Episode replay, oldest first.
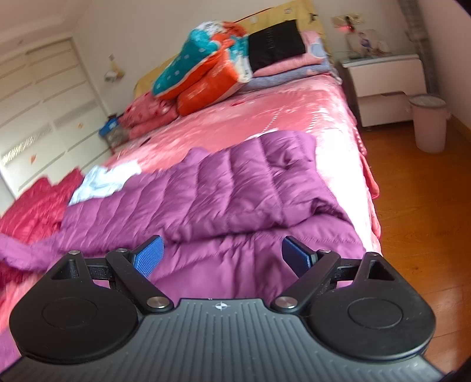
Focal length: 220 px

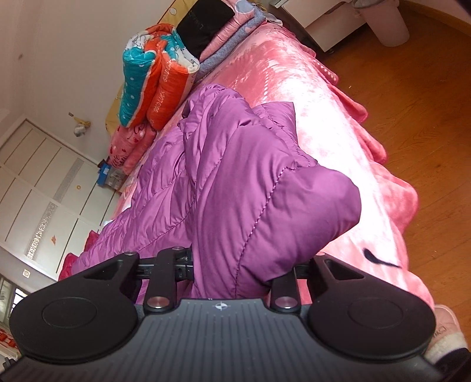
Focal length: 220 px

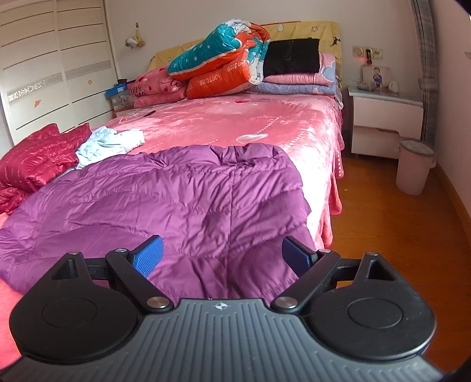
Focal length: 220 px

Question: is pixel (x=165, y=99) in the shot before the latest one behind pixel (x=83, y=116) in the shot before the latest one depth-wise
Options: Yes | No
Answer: No

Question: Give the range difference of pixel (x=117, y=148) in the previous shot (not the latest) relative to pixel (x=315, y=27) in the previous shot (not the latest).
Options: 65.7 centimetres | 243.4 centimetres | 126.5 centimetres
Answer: 65.7 centimetres

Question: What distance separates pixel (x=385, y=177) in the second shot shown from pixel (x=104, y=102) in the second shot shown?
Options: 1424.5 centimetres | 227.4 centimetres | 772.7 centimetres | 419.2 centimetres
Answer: 227.4 centimetres

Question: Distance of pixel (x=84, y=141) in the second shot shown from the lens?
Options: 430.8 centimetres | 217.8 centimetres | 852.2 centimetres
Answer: 217.8 centimetres

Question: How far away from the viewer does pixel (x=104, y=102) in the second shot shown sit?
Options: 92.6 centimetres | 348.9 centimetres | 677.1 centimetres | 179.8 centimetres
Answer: 179.8 centimetres

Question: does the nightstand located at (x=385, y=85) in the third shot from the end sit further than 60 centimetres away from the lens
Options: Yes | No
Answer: Yes

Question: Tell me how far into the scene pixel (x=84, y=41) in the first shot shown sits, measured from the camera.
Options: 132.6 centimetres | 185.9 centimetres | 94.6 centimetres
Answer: 185.9 centimetres

